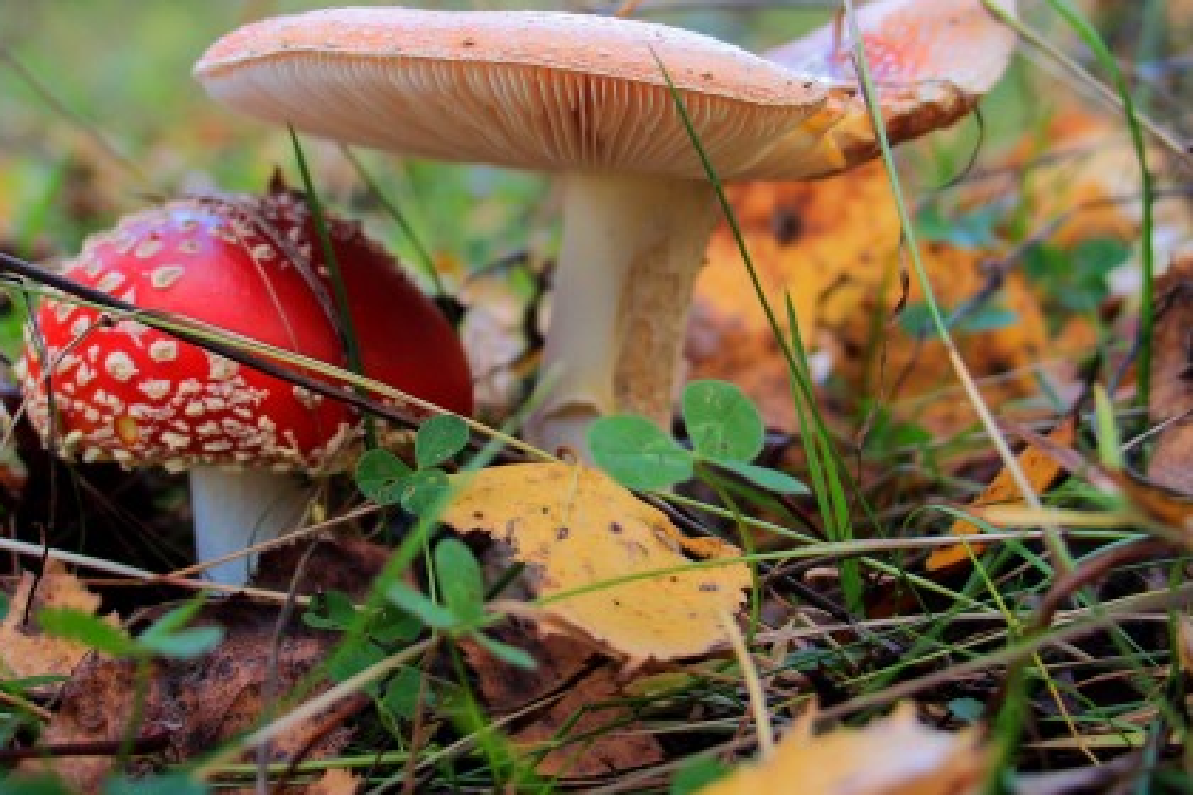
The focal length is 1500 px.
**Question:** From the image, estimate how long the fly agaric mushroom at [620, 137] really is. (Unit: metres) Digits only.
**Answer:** 0.14

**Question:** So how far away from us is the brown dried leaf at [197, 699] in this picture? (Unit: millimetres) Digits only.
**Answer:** 227

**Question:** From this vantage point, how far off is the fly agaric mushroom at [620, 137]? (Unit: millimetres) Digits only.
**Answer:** 260

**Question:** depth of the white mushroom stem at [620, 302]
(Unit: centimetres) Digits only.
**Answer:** 30

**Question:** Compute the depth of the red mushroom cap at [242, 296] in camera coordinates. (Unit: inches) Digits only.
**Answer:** 10

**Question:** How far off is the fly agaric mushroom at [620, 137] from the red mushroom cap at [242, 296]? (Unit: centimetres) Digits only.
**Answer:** 7

